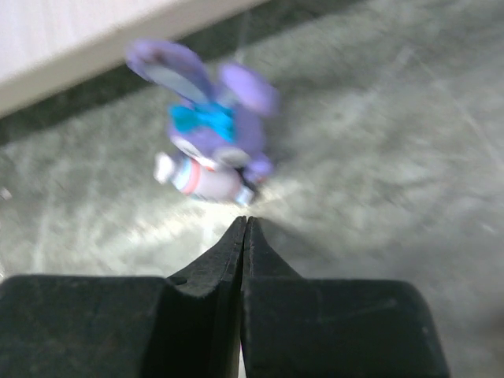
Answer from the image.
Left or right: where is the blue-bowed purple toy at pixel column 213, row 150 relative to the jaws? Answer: left
